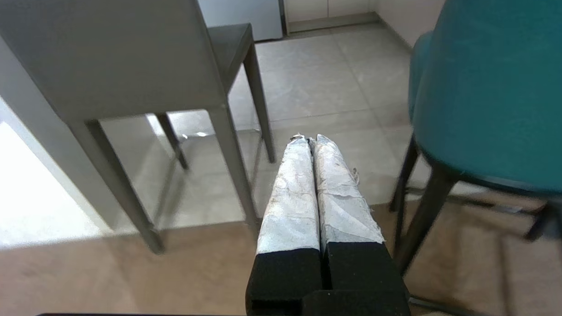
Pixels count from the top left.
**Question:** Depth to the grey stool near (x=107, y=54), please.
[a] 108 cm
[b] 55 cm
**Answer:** b

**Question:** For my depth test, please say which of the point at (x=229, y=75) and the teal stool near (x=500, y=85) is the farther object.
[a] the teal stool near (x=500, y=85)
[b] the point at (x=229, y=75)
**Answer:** b

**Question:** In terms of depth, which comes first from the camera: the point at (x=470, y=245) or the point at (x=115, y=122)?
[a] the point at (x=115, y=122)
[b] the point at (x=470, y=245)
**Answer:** b

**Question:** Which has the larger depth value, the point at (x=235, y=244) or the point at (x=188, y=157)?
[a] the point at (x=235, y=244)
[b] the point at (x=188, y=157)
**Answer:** b

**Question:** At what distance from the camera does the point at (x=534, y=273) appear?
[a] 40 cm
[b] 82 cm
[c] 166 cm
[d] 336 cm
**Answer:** b

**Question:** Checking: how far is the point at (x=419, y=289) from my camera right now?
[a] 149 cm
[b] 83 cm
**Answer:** b

